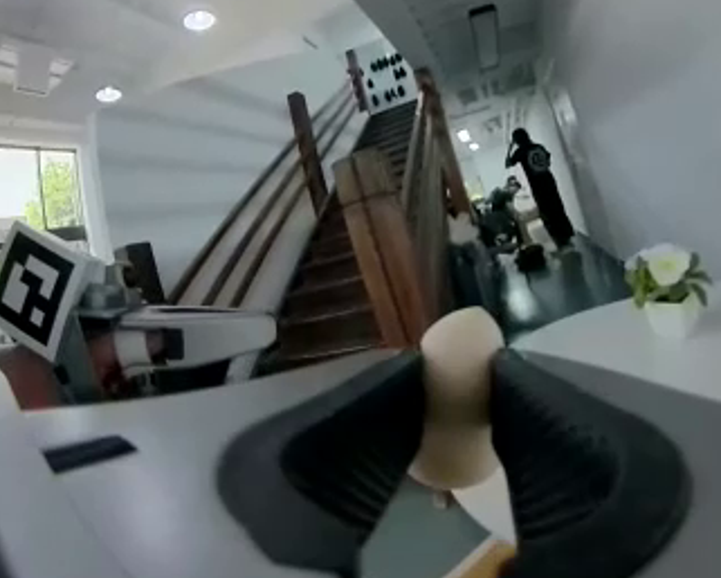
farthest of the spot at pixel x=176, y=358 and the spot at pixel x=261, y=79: the spot at pixel x=261, y=79
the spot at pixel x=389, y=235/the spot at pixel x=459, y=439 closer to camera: the spot at pixel x=459, y=439
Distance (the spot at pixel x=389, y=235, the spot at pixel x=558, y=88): 9.5 feet
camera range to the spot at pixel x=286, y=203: 9.8 feet
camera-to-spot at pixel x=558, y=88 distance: 8.3 feet
